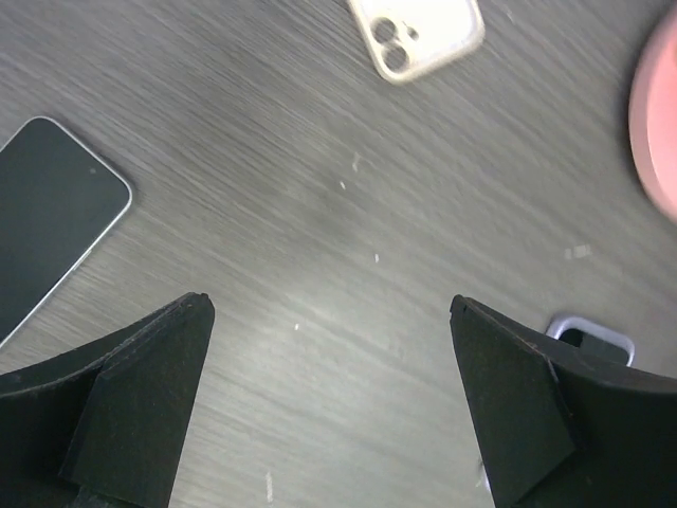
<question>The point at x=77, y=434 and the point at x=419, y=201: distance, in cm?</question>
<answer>24.9cm</answer>
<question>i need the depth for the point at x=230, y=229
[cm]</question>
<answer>27.0cm</answer>
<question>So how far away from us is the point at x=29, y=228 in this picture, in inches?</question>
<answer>9.5in</answer>
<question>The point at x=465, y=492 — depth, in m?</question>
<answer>0.333m</answer>
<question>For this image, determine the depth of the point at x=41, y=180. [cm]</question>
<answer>23.9cm</answer>
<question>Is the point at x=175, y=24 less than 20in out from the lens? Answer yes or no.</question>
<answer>yes</answer>
